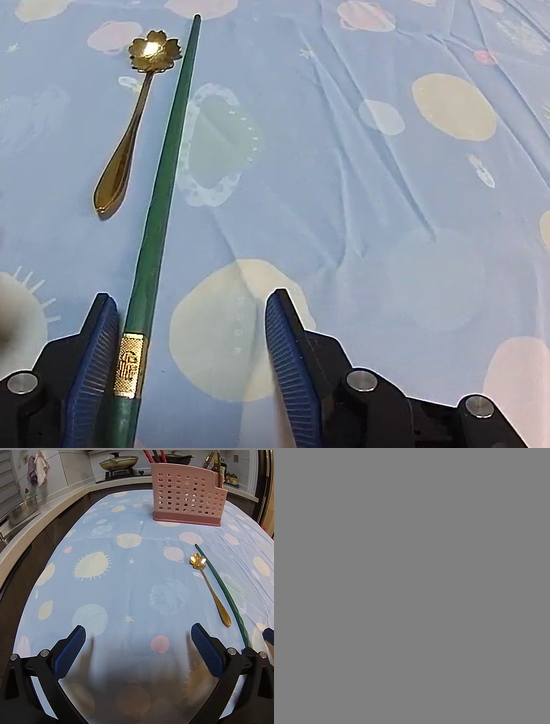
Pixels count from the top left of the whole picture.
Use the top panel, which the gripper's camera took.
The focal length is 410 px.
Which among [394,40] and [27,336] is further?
[394,40]

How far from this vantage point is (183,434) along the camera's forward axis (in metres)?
0.104

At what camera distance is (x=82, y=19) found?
0.750 feet

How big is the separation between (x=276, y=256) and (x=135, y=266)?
0.048m

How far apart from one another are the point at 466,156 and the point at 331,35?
11.0 centimetres

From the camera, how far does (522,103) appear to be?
21.4 cm

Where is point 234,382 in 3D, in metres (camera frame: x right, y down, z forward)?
(-0.010, 0.047, 0.115)

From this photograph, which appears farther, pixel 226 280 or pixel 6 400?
pixel 226 280

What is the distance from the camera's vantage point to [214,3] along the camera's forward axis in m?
0.245

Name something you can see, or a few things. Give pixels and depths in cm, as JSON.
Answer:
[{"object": "gold spoon", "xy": [133, 116], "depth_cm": 17.6}, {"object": "green chopstick", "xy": [165, 188], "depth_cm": 15.1}]

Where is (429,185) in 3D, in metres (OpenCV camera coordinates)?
(0.067, -0.016, 0.167)

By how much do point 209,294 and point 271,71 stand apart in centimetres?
12.5

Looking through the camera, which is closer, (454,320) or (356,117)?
(454,320)

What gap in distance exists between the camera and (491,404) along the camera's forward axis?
0.244ft

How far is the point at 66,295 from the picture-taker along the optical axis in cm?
12.3

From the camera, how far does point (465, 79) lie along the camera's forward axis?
0.219 meters

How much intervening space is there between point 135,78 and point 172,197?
3.27 inches

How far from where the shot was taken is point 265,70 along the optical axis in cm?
20.2
